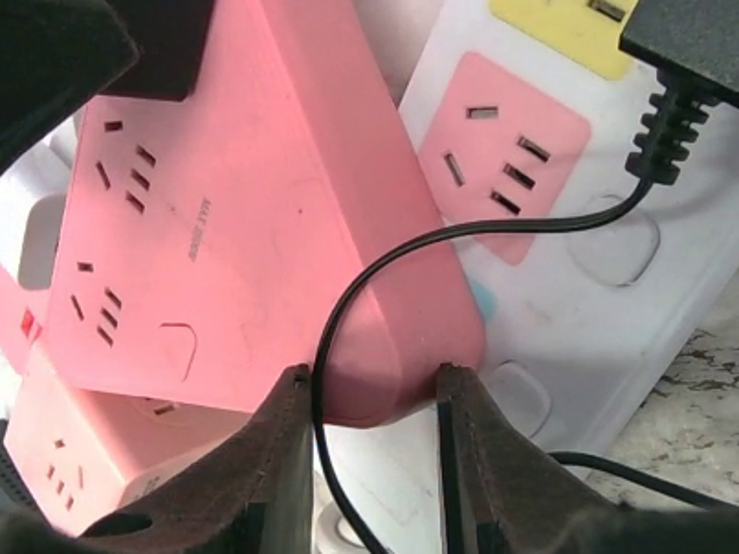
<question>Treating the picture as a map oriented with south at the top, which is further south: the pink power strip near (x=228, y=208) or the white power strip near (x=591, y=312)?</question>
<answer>the pink power strip</answer>
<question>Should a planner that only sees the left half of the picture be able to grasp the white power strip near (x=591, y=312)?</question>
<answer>no</answer>
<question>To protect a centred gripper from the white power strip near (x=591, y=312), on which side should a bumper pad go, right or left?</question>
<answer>right</answer>
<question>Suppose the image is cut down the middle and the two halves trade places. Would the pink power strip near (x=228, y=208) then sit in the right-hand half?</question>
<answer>yes</answer>
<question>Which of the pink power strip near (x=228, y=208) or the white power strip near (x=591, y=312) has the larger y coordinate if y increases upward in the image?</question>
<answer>the pink power strip</answer>
